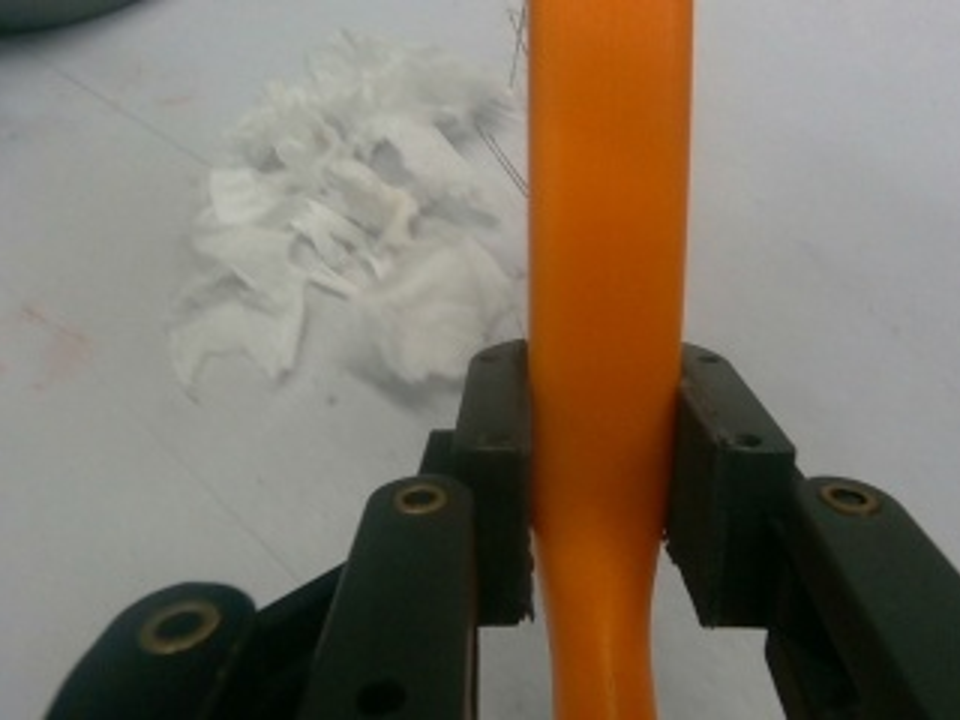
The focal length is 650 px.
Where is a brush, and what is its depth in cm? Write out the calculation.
Position in the image: (607, 193)
Edges: (529, 360), (679, 360)
Apparent size = 679 - 529 = 150 px
True size ≈ 2.1 cm
Distance = focal length · true size / apparent size = 650 · 2.1 / 150 = 9.1 cm
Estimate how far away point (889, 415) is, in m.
0.182
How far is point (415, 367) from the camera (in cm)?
21.0
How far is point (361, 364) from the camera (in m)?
0.214
